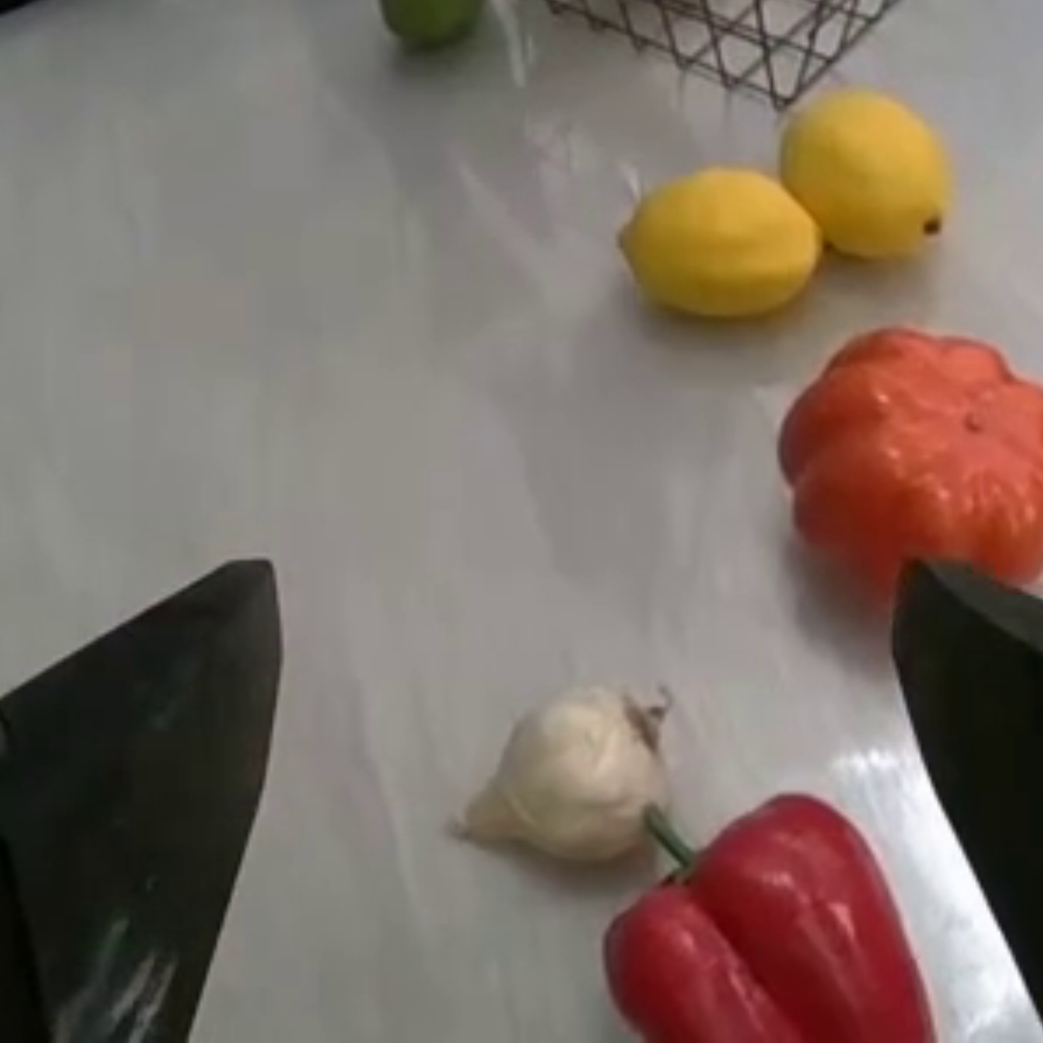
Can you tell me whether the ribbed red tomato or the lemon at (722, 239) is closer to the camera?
the ribbed red tomato
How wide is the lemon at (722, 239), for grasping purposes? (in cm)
6.8 cm
